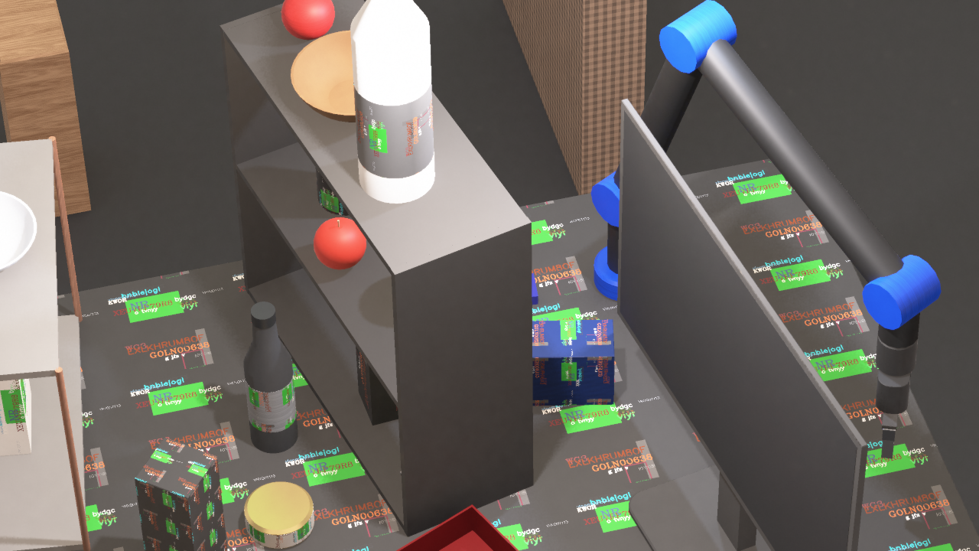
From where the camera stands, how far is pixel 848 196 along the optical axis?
3.965 meters

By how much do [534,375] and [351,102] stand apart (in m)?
0.469

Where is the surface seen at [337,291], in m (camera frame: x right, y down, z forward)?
(-0.185, 0.020, 4.099)

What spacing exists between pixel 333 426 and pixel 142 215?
147.1 centimetres

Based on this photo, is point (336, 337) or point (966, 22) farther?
point (966, 22)

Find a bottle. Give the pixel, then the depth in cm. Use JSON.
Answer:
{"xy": [269, 385], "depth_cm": 414.2}

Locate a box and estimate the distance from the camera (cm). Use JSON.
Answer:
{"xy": [573, 362], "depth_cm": 422.4}

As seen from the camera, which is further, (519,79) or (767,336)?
(519,79)

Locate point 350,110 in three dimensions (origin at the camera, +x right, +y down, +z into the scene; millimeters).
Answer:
(-164, -195, 3983)

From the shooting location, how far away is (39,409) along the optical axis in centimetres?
427.7

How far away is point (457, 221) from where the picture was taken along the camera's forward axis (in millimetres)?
3859

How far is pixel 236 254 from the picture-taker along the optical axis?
5587mm

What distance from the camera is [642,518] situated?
414.1 centimetres

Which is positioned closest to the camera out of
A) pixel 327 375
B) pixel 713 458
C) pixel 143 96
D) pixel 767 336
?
pixel 767 336

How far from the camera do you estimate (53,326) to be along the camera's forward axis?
3.942 meters

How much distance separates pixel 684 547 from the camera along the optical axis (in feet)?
13.477

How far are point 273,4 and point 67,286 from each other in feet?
2.488

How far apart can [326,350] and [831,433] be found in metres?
0.909

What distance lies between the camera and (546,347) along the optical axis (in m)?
4.228
